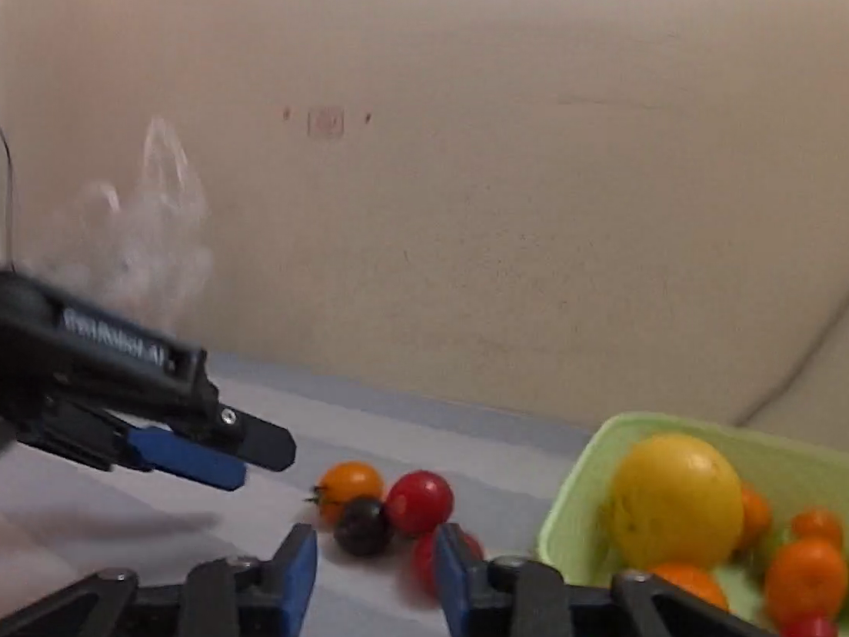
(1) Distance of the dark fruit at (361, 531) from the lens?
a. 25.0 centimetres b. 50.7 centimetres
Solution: a
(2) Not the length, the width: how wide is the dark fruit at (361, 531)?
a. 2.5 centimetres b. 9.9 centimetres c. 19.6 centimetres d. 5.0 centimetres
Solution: a
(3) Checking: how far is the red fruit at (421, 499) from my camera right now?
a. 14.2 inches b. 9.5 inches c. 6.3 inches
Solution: b
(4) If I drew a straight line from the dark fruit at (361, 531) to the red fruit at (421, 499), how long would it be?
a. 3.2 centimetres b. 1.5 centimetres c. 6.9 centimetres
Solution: a
